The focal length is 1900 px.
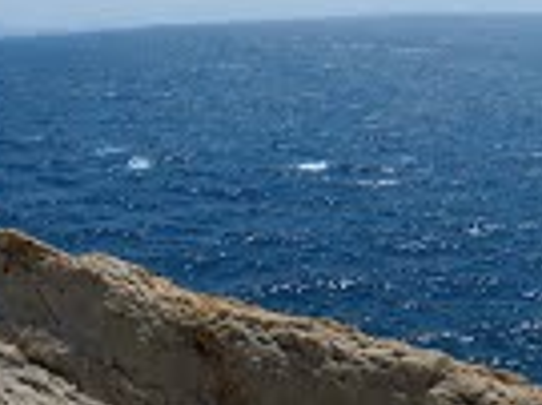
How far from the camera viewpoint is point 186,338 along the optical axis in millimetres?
15629

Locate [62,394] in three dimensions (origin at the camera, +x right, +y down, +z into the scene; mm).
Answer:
(-1746, 1584, 15581)

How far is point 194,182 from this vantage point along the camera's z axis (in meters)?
60.2

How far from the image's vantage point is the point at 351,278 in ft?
130

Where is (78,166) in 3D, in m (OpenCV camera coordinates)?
(-6.99, -1.30, 67.47)

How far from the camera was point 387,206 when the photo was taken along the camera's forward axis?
53.0 m

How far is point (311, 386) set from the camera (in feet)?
50.6

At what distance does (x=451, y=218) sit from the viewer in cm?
5053

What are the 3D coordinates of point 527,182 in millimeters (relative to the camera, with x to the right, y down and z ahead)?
(7912, -645, 60318)

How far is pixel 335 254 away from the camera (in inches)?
1700

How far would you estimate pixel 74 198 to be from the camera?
56091 mm

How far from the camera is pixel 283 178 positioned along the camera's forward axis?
61.1 m
